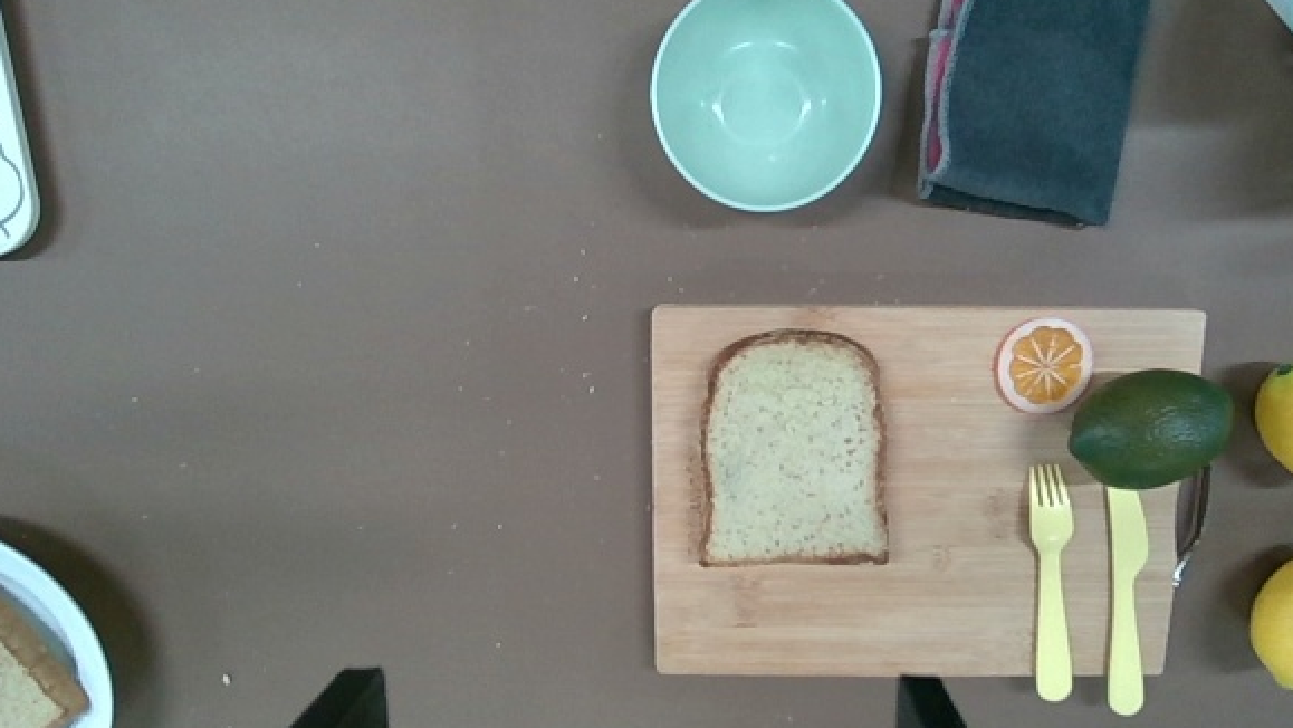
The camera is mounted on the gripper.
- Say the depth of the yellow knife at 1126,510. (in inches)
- approx. 20.9 inches
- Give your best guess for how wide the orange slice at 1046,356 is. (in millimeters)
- approx. 57 millimeters
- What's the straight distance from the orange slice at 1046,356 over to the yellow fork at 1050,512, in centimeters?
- approx. 9.6 centimeters
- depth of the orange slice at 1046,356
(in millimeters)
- approx. 511 millimeters
